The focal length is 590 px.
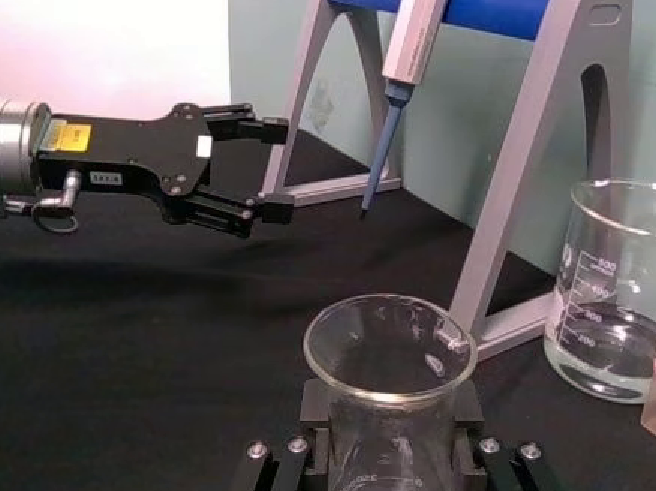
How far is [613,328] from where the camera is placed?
34.4 centimetres

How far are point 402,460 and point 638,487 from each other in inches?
8.97

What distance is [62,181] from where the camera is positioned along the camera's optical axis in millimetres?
355

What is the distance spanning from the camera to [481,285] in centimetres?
36.7

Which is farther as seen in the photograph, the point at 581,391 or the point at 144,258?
the point at 144,258

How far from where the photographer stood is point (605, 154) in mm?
382

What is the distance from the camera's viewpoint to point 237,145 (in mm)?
782

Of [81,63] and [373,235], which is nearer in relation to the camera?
[373,235]

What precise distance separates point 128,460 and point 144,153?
0.171 meters

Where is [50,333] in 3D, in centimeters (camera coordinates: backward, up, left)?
(-40.5, -5.8, 18.4)

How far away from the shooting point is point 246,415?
0.342 metres

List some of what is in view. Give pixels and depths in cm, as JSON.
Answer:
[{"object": "erlenmeyer flask", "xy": [388, 364], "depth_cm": 16.4}]

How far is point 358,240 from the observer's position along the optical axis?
548 millimetres

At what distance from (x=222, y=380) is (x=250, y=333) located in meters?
0.051

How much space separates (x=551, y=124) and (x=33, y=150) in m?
0.299

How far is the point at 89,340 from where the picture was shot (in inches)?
15.68

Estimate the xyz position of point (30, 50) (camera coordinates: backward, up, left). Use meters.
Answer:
(-0.933, 0.308, 0.466)

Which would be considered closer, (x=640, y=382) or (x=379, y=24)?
(x=640, y=382)
